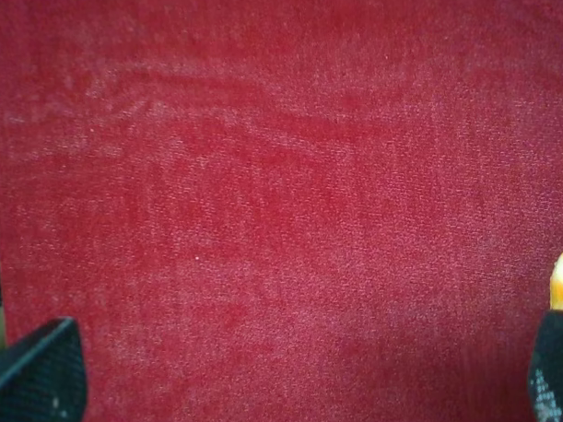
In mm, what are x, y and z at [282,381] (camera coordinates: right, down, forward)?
(1, 122, 403)

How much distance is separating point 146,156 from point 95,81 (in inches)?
2.56

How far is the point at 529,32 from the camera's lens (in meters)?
0.395

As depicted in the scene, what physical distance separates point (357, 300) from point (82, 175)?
21.8 cm

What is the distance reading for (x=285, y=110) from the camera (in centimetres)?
40.3

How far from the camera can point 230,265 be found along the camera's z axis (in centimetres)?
40.4

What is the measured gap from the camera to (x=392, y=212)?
0.399 metres

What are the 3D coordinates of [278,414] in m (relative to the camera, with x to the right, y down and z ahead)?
(-0.002, 0.145, 0.404)

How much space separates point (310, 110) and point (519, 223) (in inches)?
6.60

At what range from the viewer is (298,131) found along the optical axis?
0.402 meters

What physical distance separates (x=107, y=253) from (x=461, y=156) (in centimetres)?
26.2

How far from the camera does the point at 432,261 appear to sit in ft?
1.307

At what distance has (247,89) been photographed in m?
0.404

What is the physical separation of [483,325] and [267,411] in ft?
0.540

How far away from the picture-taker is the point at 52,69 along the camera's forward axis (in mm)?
409

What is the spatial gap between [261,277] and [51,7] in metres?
0.247

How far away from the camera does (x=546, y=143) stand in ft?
1.298

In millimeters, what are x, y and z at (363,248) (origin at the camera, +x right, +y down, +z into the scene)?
(59, 27, 400)
